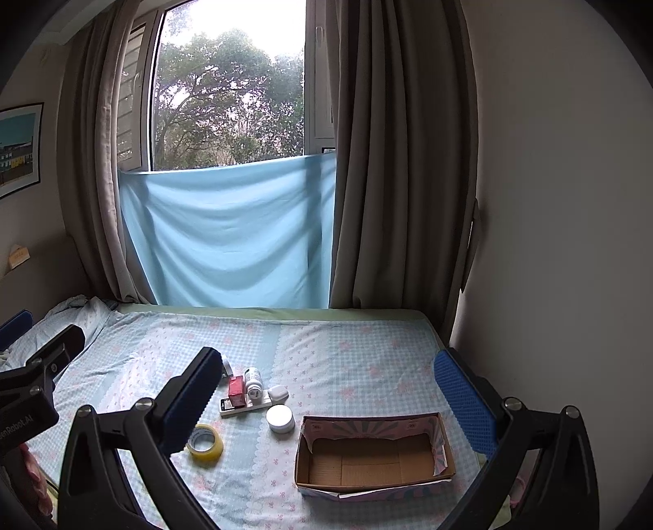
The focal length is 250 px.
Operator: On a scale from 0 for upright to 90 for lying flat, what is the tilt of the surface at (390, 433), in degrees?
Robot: 7 deg
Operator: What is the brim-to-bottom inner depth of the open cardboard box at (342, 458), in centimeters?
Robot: 9.8 cm
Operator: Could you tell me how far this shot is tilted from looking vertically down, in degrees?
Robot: 64 deg
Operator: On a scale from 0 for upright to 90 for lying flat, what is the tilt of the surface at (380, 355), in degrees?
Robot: 90 deg
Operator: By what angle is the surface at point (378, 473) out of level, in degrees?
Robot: 4 deg
